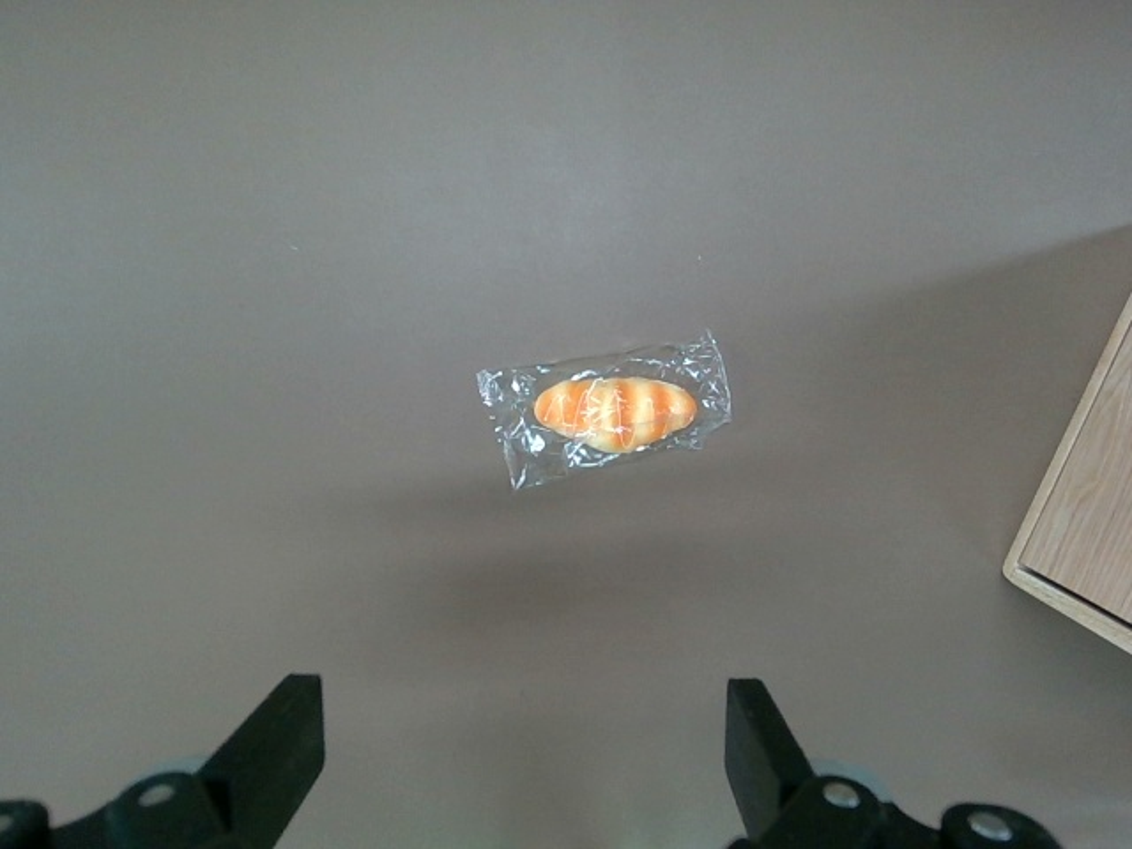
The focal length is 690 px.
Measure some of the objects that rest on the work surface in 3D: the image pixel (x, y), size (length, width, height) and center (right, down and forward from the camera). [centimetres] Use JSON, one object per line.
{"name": "plastic wrapped bread", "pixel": [552, 421], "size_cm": [20.0, 9.9, 1.7], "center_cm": [3.6, -1.2, 57.0]}

